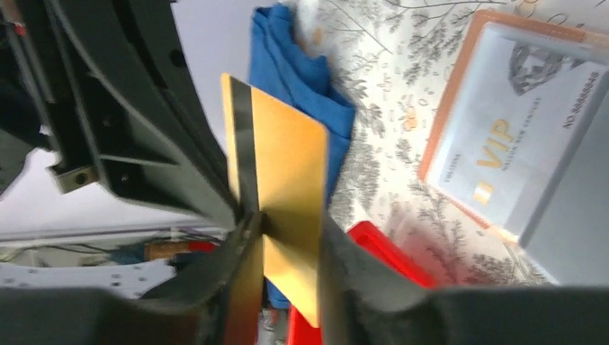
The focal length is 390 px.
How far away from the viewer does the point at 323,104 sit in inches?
14.25

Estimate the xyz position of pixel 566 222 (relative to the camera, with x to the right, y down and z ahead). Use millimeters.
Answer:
(110, 21, 166)

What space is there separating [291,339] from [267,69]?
31.1cm

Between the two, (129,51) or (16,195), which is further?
(16,195)

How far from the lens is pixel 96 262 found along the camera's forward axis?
761mm

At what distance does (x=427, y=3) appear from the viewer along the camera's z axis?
0.869 ft

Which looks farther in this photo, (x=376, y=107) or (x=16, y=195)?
(x=16, y=195)

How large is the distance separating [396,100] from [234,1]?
0.362 m

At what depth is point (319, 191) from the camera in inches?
4.45

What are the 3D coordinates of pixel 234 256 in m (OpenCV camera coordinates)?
(-0.017, 0.021, 0.095)

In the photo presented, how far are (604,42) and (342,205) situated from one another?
10.00 inches

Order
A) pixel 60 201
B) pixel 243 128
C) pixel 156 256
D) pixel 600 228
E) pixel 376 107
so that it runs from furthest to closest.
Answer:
pixel 156 256 → pixel 60 201 → pixel 376 107 → pixel 600 228 → pixel 243 128

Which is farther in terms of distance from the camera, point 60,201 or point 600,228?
point 60,201

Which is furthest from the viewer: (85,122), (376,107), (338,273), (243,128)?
(376,107)

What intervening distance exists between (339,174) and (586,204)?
24.0 cm

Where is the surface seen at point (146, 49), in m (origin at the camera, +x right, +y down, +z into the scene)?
(-0.069, -0.054, 0.167)

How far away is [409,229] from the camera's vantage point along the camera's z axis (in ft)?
0.948

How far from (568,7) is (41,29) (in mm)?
232

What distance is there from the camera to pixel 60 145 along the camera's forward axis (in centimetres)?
18.2

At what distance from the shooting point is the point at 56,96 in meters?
0.166

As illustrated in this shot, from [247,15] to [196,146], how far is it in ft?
1.554

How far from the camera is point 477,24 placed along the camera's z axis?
207 mm

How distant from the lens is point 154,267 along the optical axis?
1.552 feet
